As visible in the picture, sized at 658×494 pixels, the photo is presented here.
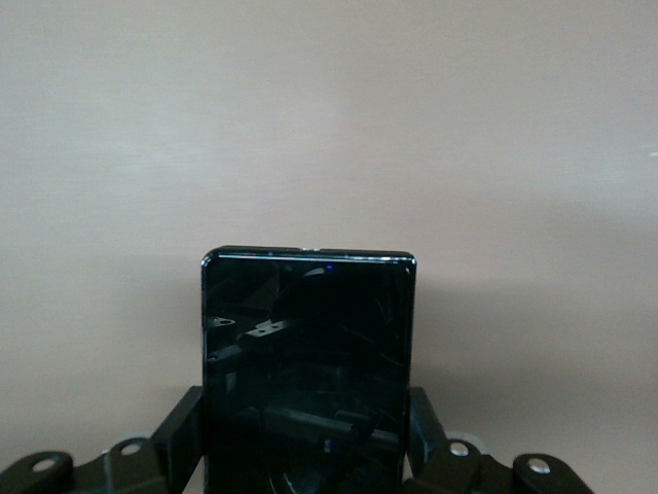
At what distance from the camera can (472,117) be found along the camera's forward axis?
8.32 inches

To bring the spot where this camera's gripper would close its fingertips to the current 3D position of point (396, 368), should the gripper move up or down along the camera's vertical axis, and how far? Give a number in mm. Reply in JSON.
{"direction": "up", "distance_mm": 23}

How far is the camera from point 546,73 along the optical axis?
21.5 cm

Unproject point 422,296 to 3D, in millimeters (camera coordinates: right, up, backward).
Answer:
(48, -24, -214)

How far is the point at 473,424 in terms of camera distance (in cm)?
22.3

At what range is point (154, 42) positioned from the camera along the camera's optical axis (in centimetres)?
18.9

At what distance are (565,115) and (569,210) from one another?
0.052 metres

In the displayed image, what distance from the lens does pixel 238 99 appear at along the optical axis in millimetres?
196

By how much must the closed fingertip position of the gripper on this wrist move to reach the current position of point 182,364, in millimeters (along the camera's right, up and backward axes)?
(-65, 5, -36)

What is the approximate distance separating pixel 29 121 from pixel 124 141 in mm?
43

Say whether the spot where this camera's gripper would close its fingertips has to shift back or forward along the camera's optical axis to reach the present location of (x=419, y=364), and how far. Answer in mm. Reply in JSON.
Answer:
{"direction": "forward", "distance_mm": 52}

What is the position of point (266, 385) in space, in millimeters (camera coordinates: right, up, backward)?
(-22, -45, -133)

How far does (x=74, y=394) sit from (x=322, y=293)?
5.93 inches

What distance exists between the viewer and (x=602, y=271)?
0.746 feet

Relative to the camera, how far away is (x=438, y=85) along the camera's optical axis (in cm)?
20.8

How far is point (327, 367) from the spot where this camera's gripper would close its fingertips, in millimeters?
40

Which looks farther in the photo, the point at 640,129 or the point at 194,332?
the point at 640,129

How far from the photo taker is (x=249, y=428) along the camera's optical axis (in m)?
0.135

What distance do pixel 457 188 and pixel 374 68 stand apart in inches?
2.98

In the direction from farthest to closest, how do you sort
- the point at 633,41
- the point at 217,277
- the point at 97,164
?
1. the point at 633,41
2. the point at 97,164
3. the point at 217,277

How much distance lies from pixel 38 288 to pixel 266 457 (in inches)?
5.53

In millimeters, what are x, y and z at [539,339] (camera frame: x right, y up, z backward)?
(118, -50, -225)

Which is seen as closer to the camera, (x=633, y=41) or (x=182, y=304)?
(x=182, y=304)

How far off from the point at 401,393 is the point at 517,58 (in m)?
0.187

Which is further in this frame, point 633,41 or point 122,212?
point 633,41

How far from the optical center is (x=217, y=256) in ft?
0.427

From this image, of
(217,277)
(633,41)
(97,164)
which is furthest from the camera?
(633,41)
